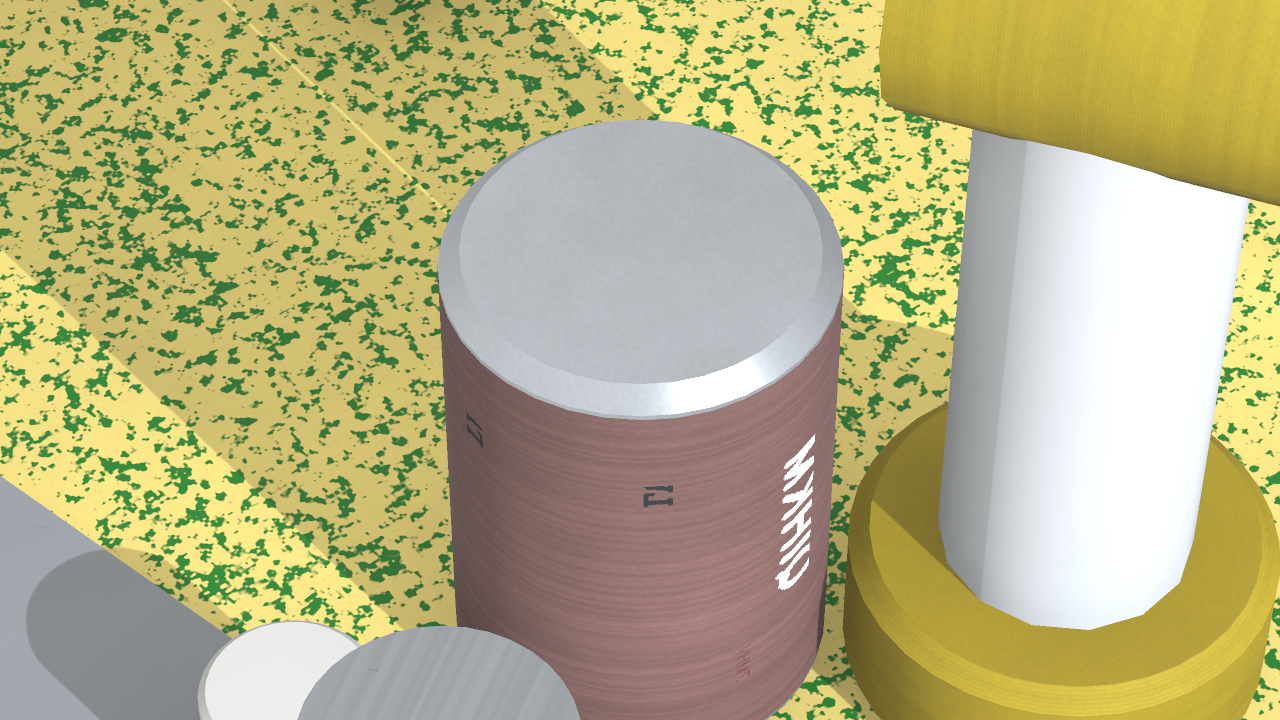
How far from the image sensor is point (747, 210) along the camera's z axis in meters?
0.731

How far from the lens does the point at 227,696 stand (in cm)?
75.1

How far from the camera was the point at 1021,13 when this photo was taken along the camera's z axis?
64.4 cm

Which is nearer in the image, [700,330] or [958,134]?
[700,330]

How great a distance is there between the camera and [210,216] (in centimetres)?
88.3

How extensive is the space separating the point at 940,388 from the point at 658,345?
0.153 metres

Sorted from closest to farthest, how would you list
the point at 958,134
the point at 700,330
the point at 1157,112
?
the point at 1157,112 < the point at 700,330 < the point at 958,134

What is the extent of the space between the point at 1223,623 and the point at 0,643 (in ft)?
0.796

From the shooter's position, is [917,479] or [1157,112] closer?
[1157,112]

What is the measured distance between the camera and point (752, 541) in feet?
2.426

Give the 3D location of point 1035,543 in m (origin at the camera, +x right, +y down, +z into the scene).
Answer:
(0.074, 0.034, 0.745)

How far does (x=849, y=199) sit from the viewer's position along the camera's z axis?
88.7 cm

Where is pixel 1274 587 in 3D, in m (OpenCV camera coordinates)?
(0.123, 0.044, 0.773)

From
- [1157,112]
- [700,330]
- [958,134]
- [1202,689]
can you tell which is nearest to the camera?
[1157,112]

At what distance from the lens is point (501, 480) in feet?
2.403

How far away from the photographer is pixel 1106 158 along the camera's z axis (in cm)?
66.7

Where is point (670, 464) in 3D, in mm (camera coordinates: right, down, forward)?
(5, 19, 714)

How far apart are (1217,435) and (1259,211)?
0.220ft

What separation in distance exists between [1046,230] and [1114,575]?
0.093 meters

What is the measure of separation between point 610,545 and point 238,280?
0.556 feet

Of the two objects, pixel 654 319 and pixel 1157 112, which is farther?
pixel 654 319

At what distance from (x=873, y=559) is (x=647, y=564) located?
0.059 meters

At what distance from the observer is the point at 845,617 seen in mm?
794
